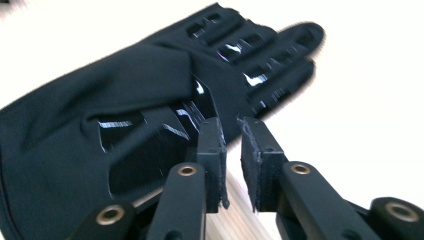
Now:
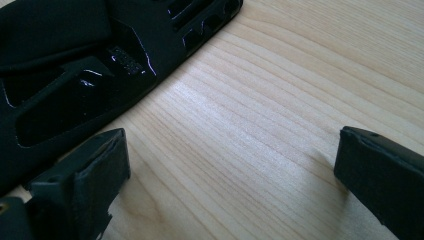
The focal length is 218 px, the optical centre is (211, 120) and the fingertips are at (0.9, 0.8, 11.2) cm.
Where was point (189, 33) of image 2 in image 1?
[259, 105]
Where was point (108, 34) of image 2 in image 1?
[188, 91]
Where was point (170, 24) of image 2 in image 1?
[244, 92]
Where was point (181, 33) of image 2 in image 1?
[252, 103]
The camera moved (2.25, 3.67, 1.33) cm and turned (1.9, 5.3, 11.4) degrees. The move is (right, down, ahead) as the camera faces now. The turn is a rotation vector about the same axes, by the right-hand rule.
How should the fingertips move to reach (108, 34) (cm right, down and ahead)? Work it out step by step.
Same point in image 1: (188, 91)
Lens distortion: small
With the camera's turn undone = (188, 91) rotated by (-1.9, -5.3, -11.4) degrees = (163, 105)
Shift in y = 105 - 34 = 71 px
Pixels from centre = 105 - 120 = -15 px
Depth = (focal length * move down - pixels from centre * move ahead) / shift = (218 * 3.67 - (-15) * 1.33) / 71 = (800.06 - (-19.95)) / 71 = 820.01 / 71 = 11.5 cm
Right of the camera = (x - centre x) * depth / focal length = (108 - 211) * 11.5 / 218 = -5.4 cm
Down from the camera = (y - centre y) * depth / focal length = (34 - 120) * 11.5 / 218 = -4.5 cm
Offset = (right, down, depth) - fingertips = (-5.4, -4.5, 11.5) - (0.9, 0.8, 11.2) = (-6.3, -5.3, 0.3) cm
Between the fingers? no
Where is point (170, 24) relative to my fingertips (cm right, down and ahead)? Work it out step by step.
Same point in image 1: (244, 92)
Lens distortion: small
With the camera's turn undone = (244, 92) rotated by (-1.9, -5.3, -11.4) degrees = (218, 96)
Shift in y = 96 - 24 = 72 px
Pixels from centre = 96 - 120 = -24 px
Depth = (focal length * move down - pixels from centre * move ahead) / shift = (218 * 3.67 - (-24) * 1.33) / 72 = (800.06 - (-31.92)) / 72 = 831.98 / 72 = 11.6 cm
Right of the camera = (x - centre x) * depth / focal length = (170 - 211) * 11.6 / 218 = -2.2 cm
Down from the camera = (y - centre y) * depth / focal length = (24 - 120) * 11.6 / 218 = -5.1 cm
Offset = (right, down, depth) - fingertips = (-2.2, -5.1, 11.6) - (0.9, 0.8, 11.2) = (-3.1, -5.9, 0.4) cm
Between the fingers? no
